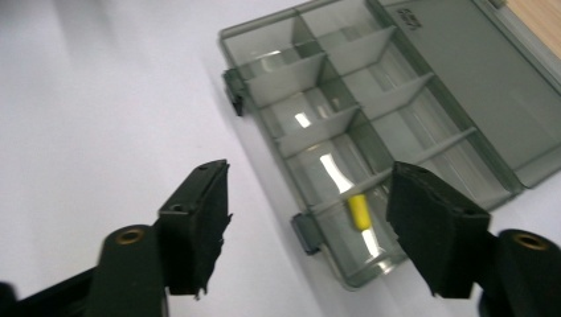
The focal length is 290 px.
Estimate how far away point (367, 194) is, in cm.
21.3
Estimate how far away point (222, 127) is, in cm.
23.2
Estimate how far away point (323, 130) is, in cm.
20.5
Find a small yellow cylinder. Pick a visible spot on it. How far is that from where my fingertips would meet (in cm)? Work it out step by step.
Where the fingertips would meet: at (302, 175), depth ~ 11.2 cm
Small yellow cylinder: at (357, 201), depth ~ 20.1 cm
Ahead = object depth - fingertip depth = 20.1 - 11.2 = 8.9 cm
Right of the fingertips ~ 4.6 cm
Down from the fingertips ~ 2.4 cm
Total distance = sqrt(ahead**2 + right**2 + down**2) = sqrt(8.9**2 + 4.6**2 + 2.4**2) = 10.3 cm
